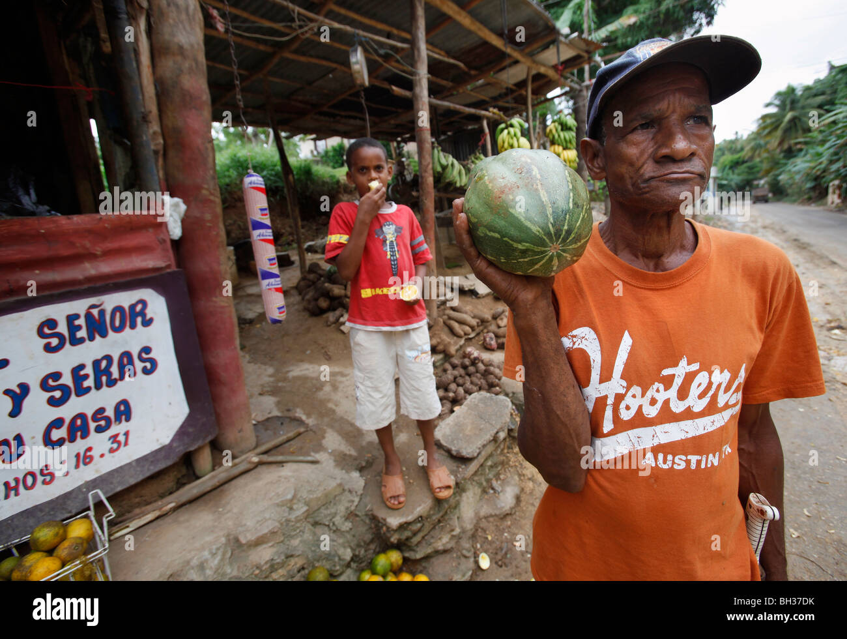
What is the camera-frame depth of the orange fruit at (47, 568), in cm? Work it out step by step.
Edges: (26, 580), (62, 561)
Physical span parallel to the image plane ≈ 19.6 cm
Span in the image = sqrt((62 - 26)^2 + (580 - 561)^2) = 41 px
Focal length ≈ 390 px
Depth = focal length * physical span / span in the image = 390 * 19.6 / 41 = 186.4 cm
